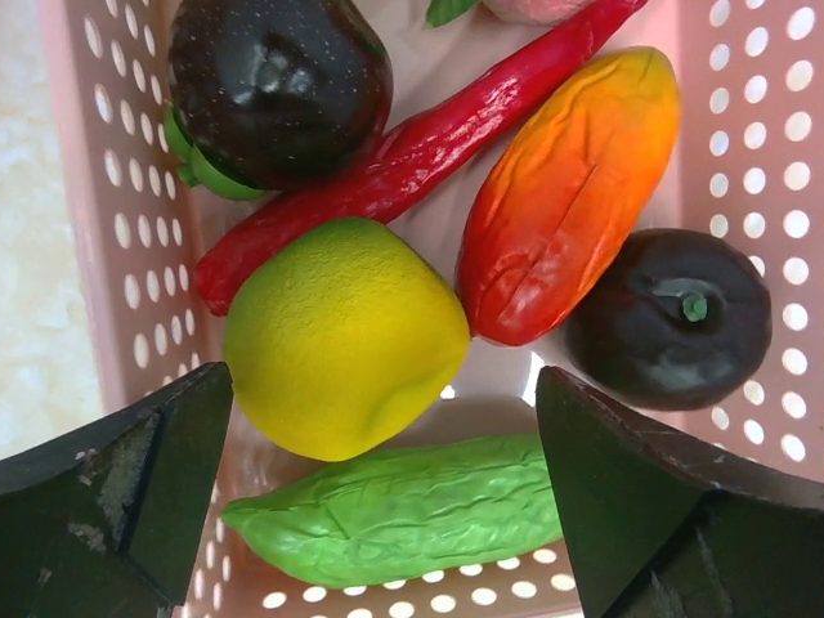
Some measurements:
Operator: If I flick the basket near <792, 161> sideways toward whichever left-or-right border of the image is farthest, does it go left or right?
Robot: left
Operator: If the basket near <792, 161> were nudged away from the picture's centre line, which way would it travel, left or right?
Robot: right
